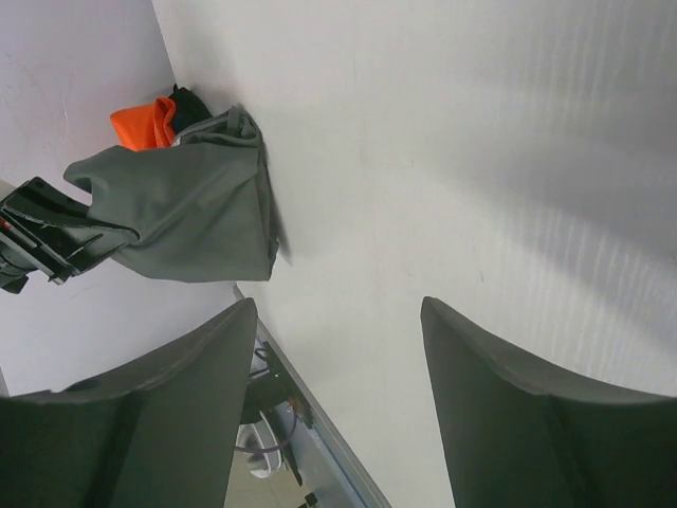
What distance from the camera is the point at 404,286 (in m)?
0.28

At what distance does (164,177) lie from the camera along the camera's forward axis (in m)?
0.41

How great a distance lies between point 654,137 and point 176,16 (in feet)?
2.00

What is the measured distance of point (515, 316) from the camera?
0.646 ft

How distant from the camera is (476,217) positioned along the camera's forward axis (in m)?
0.20

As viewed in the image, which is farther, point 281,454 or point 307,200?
point 281,454

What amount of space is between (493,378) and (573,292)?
10.6 centimetres

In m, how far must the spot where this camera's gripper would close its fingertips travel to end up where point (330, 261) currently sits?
0.23

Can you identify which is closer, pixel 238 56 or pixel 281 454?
pixel 238 56

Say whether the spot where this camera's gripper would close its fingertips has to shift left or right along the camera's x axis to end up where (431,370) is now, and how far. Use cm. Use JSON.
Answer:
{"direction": "right", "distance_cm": 3.2}

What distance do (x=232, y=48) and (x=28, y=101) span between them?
476mm

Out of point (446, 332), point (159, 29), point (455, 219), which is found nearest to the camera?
point (446, 332)

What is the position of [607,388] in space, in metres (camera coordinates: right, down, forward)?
(0.045, 0.022, 0.068)

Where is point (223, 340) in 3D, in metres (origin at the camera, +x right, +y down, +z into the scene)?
(-0.030, 0.021, 0.107)

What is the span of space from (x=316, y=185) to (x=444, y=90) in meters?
0.17

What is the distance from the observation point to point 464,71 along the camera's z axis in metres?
0.17

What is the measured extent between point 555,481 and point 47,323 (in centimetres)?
98.1

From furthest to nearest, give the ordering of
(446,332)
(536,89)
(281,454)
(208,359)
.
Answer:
1. (281,454)
2. (536,89)
3. (446,332)
4. (208,359)

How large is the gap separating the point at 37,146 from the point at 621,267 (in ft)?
2.77

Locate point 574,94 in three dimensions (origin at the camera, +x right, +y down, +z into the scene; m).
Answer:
(0.078, -0.055, 0.136)

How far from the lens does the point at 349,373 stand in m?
0.45

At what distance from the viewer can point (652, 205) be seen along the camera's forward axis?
12.8 cm

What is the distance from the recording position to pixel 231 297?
1.02 metres

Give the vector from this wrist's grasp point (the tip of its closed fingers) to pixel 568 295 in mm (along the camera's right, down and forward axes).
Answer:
(94, -3, 17)

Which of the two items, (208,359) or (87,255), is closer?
(208,359)

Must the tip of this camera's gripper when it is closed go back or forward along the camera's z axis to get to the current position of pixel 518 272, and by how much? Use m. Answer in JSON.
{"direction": "forward", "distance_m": 0.036}

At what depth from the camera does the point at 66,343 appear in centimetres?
85.4
